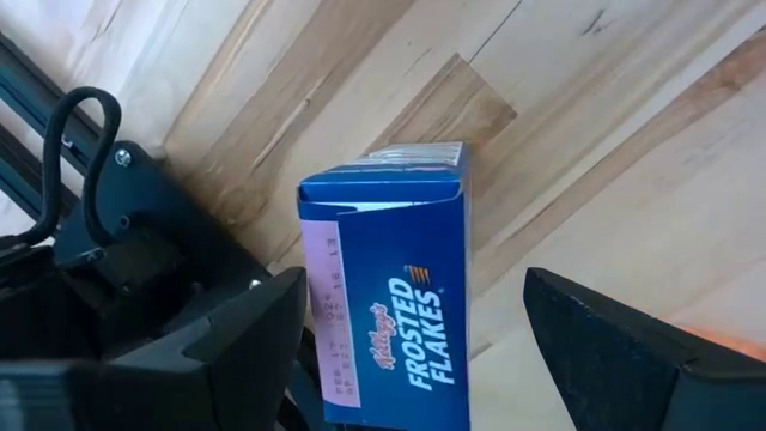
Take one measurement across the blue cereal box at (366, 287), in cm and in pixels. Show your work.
Physical size ≈ 4.0 cm
Edge pixels: (310, 288), (465, 286)
Size in the image = √((465 − 310)² + (288 − 286)²) = 155 px
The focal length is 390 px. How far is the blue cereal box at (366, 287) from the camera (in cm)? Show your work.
Depth = focal length × physical size / size in the image = 390 × 4.0 / 155 = 10.1 cm
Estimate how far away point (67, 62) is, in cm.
24.0
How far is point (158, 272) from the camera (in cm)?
19.9
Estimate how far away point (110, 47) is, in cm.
23.1
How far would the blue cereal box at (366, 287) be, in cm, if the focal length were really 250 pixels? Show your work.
Depth = focal length × physical size / size in the image = 250 × 4.0 / 155 = 6.5 cm
